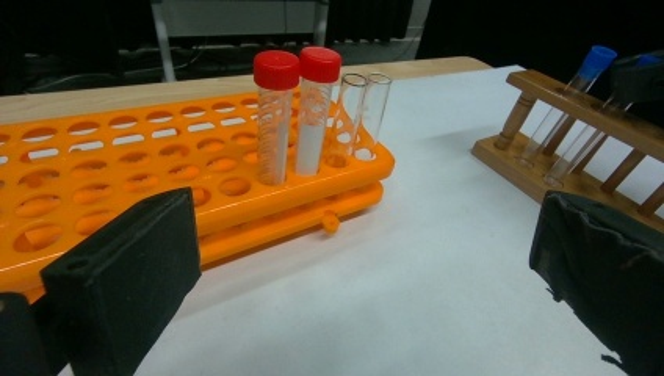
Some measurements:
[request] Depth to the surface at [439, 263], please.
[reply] 23.1 cm
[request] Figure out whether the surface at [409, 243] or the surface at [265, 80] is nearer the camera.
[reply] the surface at [265, 80]
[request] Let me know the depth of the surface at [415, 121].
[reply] 38.1 cm
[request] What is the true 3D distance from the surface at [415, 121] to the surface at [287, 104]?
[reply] 24.9 cm
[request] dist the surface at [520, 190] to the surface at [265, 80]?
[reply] 25.9 cm
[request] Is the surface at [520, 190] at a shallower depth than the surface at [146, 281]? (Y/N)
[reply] N
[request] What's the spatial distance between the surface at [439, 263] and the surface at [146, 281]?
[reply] 20.0 cm
